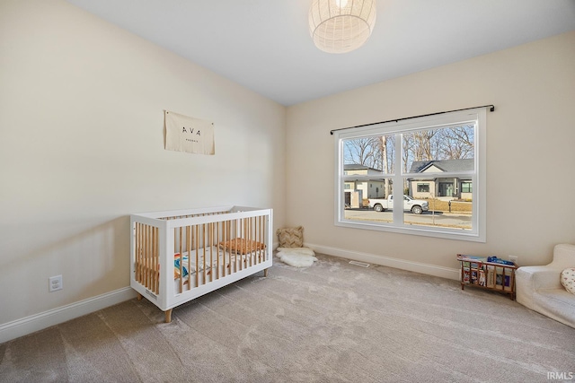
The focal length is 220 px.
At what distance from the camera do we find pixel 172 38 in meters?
2.13

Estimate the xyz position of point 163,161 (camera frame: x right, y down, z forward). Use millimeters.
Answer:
(-1266, -304, 2285)

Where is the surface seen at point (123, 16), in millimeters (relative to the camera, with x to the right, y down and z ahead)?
(-1375, -1469, 1870)

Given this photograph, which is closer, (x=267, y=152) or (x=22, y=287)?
(x=22, y=287)

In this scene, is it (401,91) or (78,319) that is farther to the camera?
(401,91)

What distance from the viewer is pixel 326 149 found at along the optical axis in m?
3.46

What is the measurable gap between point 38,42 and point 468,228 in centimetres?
421

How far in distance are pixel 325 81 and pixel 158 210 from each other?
254 centimetres

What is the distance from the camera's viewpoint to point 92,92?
6.05 ft

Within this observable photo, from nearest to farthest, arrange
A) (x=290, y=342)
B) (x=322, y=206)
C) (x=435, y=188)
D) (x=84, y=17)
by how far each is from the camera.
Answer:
(x=290, y=342), (x=84, y=17), (x=435, y=188), (x=322, y=206)

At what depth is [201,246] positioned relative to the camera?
8.55ft

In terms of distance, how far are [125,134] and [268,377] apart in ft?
7.24

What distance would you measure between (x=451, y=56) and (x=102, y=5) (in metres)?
3.27

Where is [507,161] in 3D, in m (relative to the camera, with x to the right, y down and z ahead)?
(2.22, -0.30, 2.26)

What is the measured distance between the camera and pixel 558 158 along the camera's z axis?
2037 mm

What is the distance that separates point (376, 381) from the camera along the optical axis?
1.20 metres

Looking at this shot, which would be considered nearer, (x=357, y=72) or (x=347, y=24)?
(x=347, y=24)

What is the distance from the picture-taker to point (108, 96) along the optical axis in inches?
75.7

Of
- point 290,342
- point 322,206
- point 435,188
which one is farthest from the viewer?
point 322,206

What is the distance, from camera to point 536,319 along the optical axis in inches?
68.3

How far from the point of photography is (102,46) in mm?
1897

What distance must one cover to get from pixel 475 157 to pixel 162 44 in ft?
11.5

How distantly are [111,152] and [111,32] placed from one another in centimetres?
105
